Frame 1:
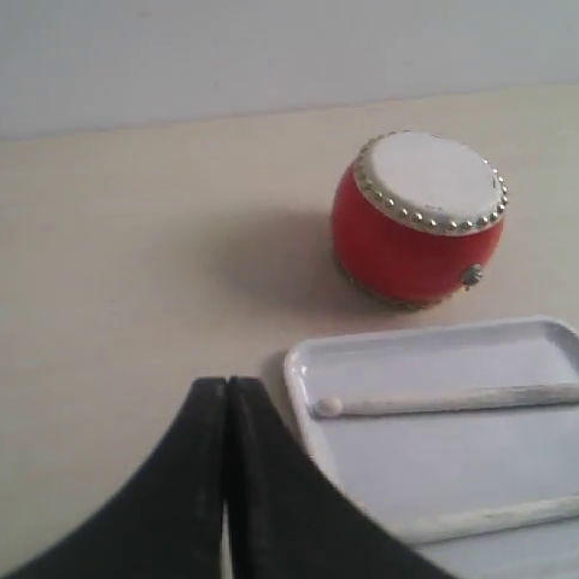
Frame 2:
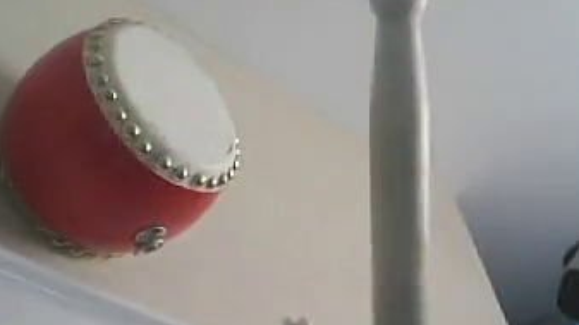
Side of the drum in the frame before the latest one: right.
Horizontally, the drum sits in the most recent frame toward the left.
